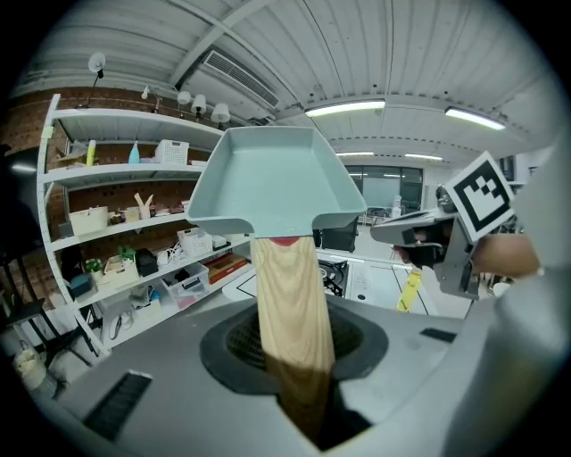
- the spot at (x=186, y=203) vs the spot at (x=381, y=181) nearer: The spot at (x=186, y=203).
- the spot at (x=301, y=203) vs the spot at (x=383, y=174) nearer: The spot at (x=301, y=203).
- the spot at (x=199, y=115) vs the spot at (x=291, y=110) nearer: The spot at (x=199, y=115).
- direct distance the spot at (x=301, y=203)–the spot at (x=381, y=181): 620.0 centimetres.
